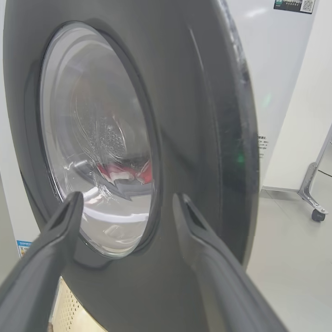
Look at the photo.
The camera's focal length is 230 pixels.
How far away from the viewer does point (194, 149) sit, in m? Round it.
0.12
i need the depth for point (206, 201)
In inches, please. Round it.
5
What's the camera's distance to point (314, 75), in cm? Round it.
100
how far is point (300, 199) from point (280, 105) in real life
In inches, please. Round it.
41
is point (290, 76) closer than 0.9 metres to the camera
Yep
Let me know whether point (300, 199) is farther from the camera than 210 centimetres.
Nope
